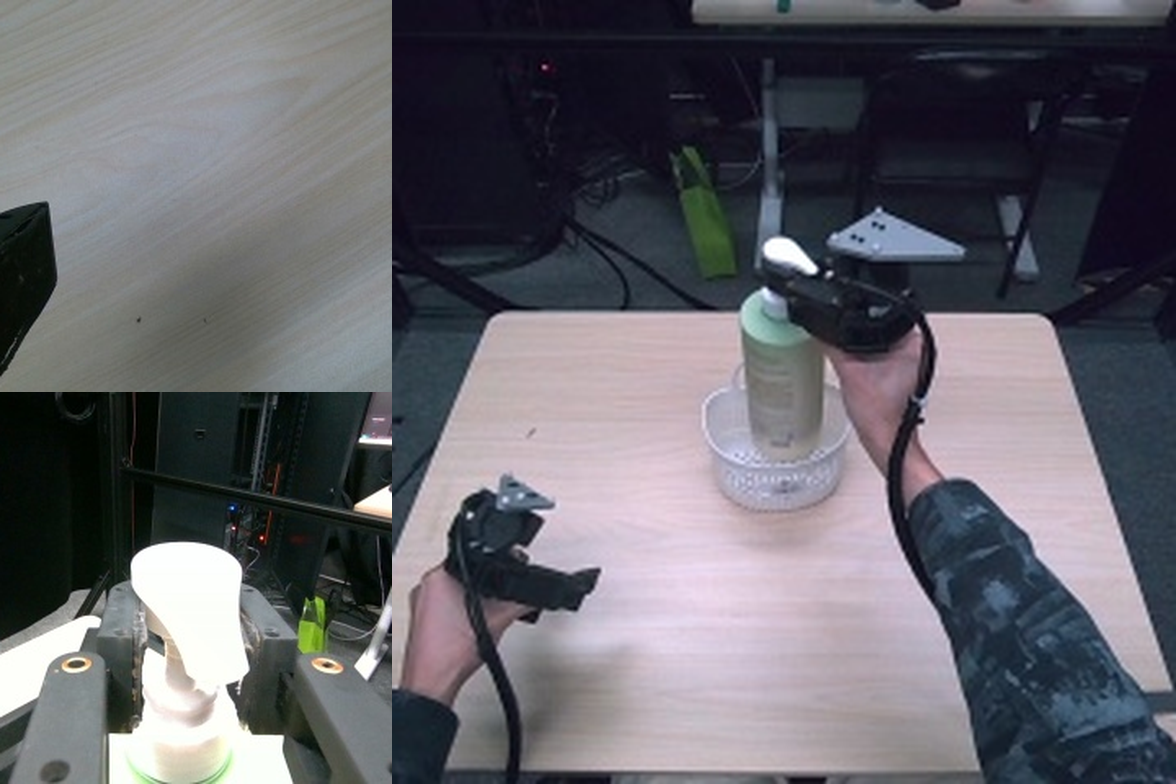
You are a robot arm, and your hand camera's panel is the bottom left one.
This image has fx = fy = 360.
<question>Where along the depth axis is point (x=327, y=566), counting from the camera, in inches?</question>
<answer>Around 82in</answer>
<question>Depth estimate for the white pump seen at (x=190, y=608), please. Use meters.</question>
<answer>Around 0.09m</answer>
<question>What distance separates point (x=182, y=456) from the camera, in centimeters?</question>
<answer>Around 145cm</answer>
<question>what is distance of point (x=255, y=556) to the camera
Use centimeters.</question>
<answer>Around 204cm</answer>
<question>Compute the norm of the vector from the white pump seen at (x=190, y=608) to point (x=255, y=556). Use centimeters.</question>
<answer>Around 199cm</answer>
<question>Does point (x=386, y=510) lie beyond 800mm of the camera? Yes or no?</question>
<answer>Yes</answer>
